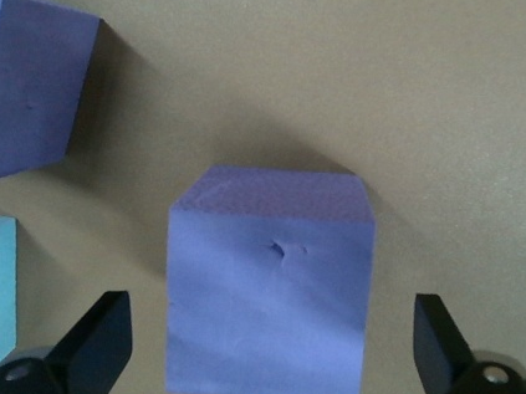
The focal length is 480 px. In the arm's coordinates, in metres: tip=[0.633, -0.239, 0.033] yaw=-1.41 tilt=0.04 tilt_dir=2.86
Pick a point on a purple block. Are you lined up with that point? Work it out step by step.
Purple block: at (270, 288)
Where the gripper would land: (272, 320)
Error right in the image: about 0.002 m
Error up in the image: about 0.021 m
Image right, in the arm's axes = (cos(yaw), sin(yaw)) = (cos(-1.41), sin(-1.41)) = (0.160, -0.987)
Image up, in the arm's axes = (-sin(yaw), cos(yaw)) = (0.987, 0.160)
Move = error right * image right + error up * image up = 0.002 * (0.160, -0.987) + 0.021 * (0.987, 0.160) = (0.021, 0.001) m
Target = tip + move = (0.633, -0.239) + (0.021, 0.001) = (0.654, -0.238) m
Distance to move = sqrt(0.021^2 + 0.001^2) = 0.021 m
Lined up (within 0.02 m)? 0.021 >= 0.02, so no
